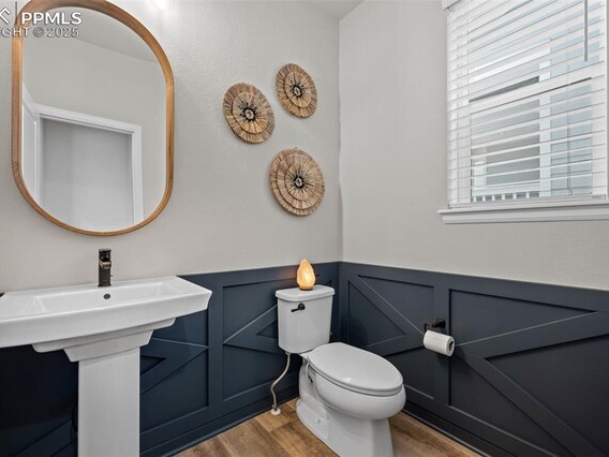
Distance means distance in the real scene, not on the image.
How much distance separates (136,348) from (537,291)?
1700 mm

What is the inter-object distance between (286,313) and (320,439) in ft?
2.19

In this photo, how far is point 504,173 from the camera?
1.53 m

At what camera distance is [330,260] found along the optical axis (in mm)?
2221

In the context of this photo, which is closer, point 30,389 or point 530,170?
point 30,389

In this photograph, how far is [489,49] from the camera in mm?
1559

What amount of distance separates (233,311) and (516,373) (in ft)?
4.71

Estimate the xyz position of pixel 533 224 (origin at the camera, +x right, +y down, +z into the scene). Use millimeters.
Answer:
(1027, -17, 1403)

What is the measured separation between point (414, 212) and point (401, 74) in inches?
34.1

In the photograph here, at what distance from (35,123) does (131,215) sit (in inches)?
20.1

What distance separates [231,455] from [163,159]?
1520mm

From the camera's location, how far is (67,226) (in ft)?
4.04

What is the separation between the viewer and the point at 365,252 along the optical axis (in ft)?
6.94

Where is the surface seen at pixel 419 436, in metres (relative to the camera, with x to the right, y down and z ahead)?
(0.62, 1.13, 1.66)

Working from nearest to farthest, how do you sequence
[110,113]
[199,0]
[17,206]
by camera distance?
[17,206], [110,113], [199,0]

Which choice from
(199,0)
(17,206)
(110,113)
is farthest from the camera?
(199,0)

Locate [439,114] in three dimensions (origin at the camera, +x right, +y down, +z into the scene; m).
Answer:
(0.75, -0.64, 1.73)

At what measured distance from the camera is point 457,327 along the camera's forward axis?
1.63m

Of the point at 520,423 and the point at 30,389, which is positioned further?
the point at 520,423

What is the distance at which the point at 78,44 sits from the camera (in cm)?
128

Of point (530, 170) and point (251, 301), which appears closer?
point (530, 170)

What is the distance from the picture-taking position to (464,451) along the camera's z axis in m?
1.55

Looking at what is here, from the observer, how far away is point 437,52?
1730mm
